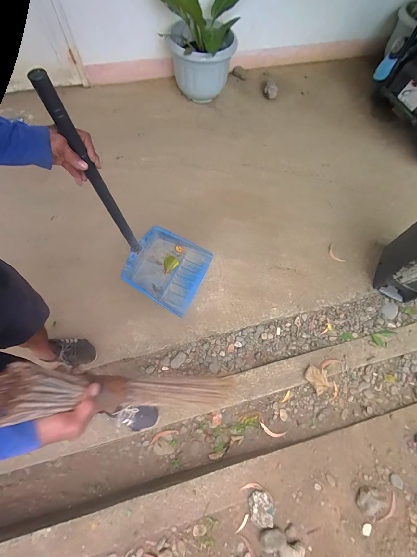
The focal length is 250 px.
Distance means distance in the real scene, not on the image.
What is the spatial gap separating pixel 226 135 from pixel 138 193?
690mm

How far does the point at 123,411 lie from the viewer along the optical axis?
0.959 metres

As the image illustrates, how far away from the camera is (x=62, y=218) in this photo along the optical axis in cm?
137.7

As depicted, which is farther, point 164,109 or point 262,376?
point 164,109

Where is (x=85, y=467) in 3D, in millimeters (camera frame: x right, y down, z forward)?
(-556, 852, 1146)

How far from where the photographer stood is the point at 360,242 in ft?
4.704

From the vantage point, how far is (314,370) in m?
1.104

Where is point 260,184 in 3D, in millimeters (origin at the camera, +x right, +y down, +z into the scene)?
(318, -573, 1557)

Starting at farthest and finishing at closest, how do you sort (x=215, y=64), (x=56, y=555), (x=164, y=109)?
(x=164, y=109) → (x=215, y=64) → (x=56, y=555)

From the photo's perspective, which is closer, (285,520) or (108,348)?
(285,520)

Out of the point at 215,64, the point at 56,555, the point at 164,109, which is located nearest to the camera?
the point at 56,555

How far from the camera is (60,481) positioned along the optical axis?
44.70 inches

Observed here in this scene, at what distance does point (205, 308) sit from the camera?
1.230 meters

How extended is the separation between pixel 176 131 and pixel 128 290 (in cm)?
111.2

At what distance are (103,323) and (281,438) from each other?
93.9 centimetres

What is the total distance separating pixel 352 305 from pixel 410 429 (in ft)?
1.806

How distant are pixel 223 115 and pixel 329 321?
1.476 m

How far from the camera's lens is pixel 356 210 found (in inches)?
62.12

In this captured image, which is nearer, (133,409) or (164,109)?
(133,409)

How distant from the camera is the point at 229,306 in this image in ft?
4.067

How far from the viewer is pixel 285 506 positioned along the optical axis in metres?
0.917

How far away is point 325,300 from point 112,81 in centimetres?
196.1

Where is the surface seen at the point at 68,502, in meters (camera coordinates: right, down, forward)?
(-0.600, 0.961, 1.090)
